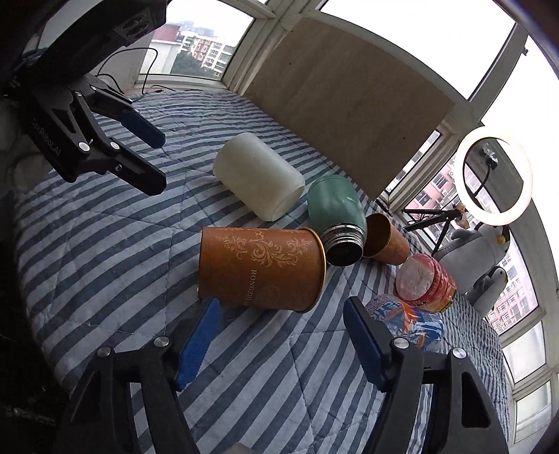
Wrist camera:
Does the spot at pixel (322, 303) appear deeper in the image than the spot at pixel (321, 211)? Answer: No.
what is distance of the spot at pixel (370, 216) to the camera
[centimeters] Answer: 32.6
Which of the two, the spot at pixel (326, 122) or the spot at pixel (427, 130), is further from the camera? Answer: spot at pixel (326, 122)
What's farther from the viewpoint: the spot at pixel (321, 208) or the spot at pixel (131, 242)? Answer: spot at pixel (321, 208)
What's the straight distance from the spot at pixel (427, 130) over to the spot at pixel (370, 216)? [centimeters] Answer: 37.0
